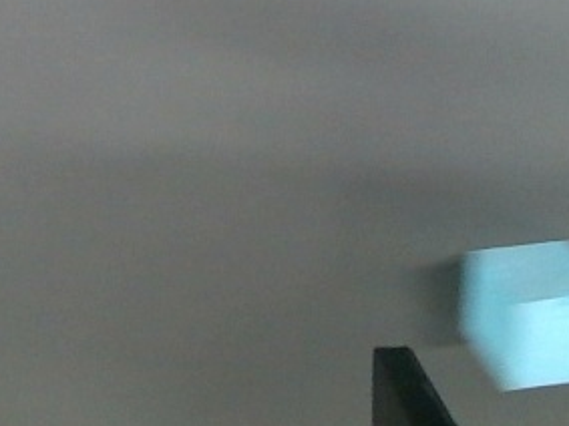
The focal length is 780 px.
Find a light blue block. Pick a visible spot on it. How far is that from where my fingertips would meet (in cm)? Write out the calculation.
Where the fingertips would meet: pixel (148, 399), depth ≈ 16.4 cm
Light blue block: pixel (545, 312), depth ≈ 43.8 cm
Ahead = object depth − fingertip depth = 43.8 − 16.4 = 27.4 cm
Right of the fingertips ≈ 20.7 cm
Down from the fingertips ≈ 5.5 cm
Total distance = √(ahead² + right² + down²) = √(27.4² + 20.7² + 5.5²) = 34.8 cm
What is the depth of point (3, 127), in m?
0.421
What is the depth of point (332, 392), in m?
0.503
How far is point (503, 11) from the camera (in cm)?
42.4
